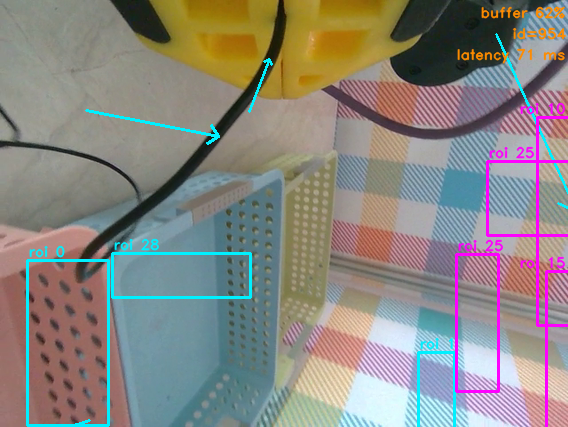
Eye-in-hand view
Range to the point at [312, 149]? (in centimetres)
66.5 cm
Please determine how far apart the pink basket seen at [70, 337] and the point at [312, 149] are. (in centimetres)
53.5 cm
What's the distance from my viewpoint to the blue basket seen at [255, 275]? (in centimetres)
39.5 cm
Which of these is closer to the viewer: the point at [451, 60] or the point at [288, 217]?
the point at [451, 60]
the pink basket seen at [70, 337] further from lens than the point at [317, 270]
nope
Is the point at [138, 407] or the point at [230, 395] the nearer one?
the point at [138, 407]
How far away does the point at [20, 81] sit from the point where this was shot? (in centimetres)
19.3 cm
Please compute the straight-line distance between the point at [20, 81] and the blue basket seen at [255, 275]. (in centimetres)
27.3 cm
